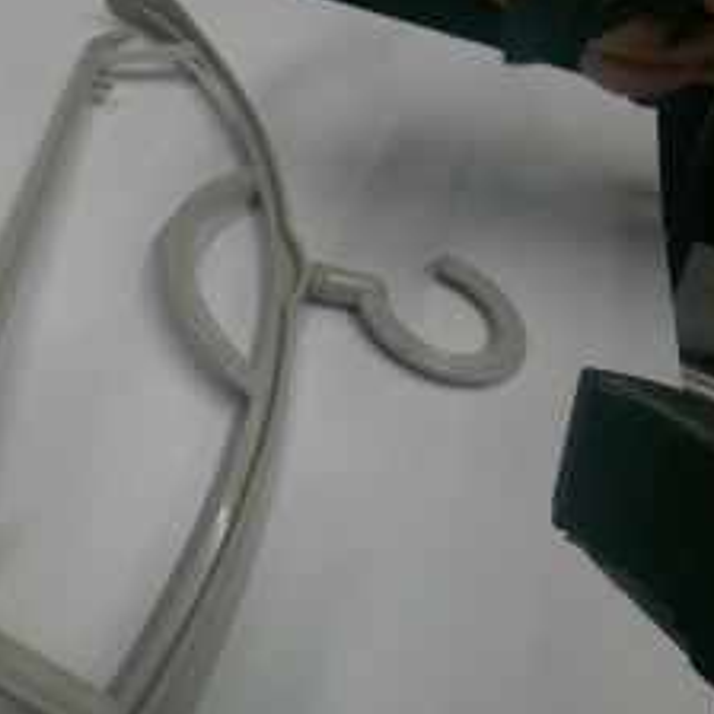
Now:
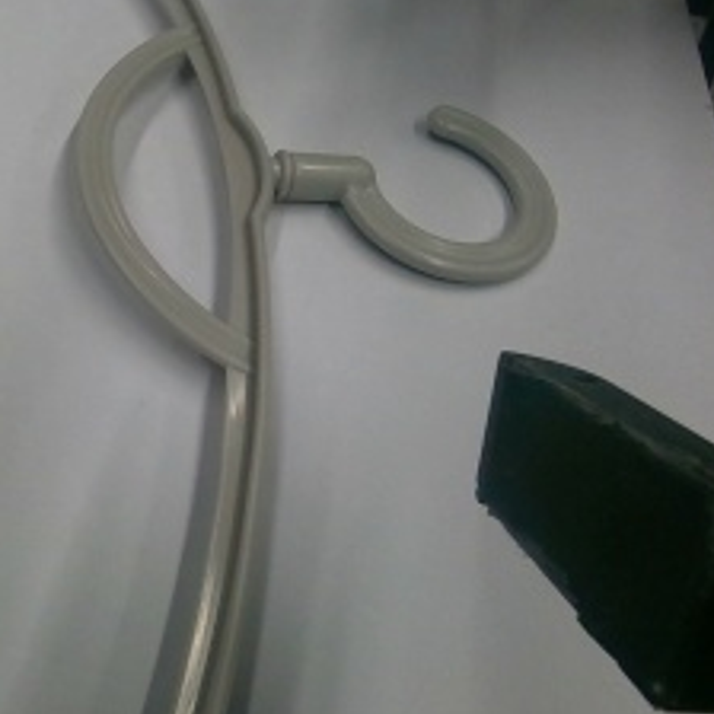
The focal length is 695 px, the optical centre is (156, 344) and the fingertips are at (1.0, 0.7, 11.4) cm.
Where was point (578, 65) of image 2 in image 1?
[562, 243]
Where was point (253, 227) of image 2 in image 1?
[287, 310]
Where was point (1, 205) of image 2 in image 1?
[104, 264]
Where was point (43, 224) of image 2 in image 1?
[132, 284]
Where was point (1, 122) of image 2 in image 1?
[113, 210]
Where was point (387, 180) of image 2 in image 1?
[396, 299]
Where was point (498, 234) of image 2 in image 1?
[480, 350]
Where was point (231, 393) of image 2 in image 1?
[252, 416]
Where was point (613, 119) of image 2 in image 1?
[585, 285]
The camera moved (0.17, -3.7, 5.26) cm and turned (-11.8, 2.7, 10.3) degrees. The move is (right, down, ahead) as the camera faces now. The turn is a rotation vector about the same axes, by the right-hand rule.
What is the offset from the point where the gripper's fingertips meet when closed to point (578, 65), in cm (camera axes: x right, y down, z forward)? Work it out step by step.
In image 1: (562, 243)
Lens distortion: small
With the camera's turn undone = (562, 243) rotated by (11.8, -2.7, -10.3) degrees = (505, 23)
Shift in x = 505 - 578 = -73 px
Pixels from centre = 505 - 156 = 349 px
Depth = (focal length · move right - pixels from centre · move ahead) / shift = (695 · 0.17 - 349 · 5.26) / (-73) = (118.15 - 1835.74) / (-73) = -1717.59 / (-73) = 23.5 cm
Right of the camera ≈ 14.4 cm
Down from the camera ≈ -9.6 cm
From the fingertips = (right, down, depth) - fingertips = (14.4, -9.6, 23.5) - (1.0, 0.7, 11.4) = (13.4, -10.3, 12.1) cm
Between the fingers? no
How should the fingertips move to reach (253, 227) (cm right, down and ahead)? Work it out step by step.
In image 1: (287, 310)
Lens distortion: small
With the camera's turn undone = (287, 310) rotated by (11.8, -2.7, -10.3) degrees = (236, 144)
Shift in y = 144 - 227 = -83 px
Pixels from centre = 144 - 344 = -200 px
Depth = (focal length · move down - pixels from centre · move ahead) / shift = (695 · (-3.7) - (-200) · 5.26) / (-83) = (-2571.5 - (-1052)) / (-83) = -1519.5 / (-83) = 18.3 cm
Right of the camera = (x - centre x) · depth / focal length = (253 - 156) · 18.3 / 695 = 2.6 cm
Down from the camera = (y - centre y) · depth / focal length = (227 - 344) · 18.3 / 695 = -3.1 cm
From the fingertips = (right, down, depth) - fingertips = (2.6, -3.1, 18.3) - (1.0, 0.7, 11.4) = (1.6, -3.8, 6.9) cm
Between the fingers? no
